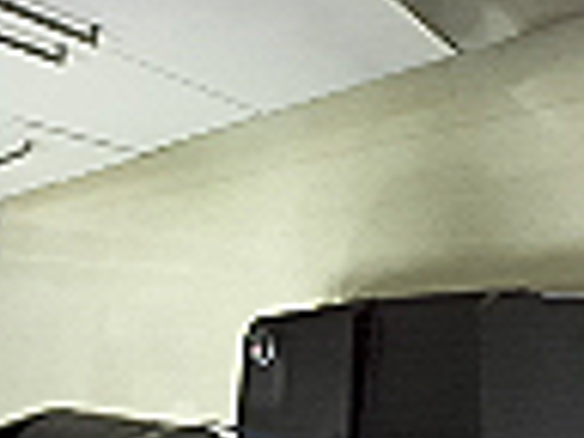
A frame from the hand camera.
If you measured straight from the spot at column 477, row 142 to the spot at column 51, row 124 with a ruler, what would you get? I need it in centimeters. 99.1
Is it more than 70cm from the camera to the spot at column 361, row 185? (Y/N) Y
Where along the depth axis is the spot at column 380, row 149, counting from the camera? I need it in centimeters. 113.5
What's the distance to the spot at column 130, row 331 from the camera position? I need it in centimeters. 163.5
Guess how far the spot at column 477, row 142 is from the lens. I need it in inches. 39.0
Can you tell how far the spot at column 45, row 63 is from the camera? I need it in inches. 40.6
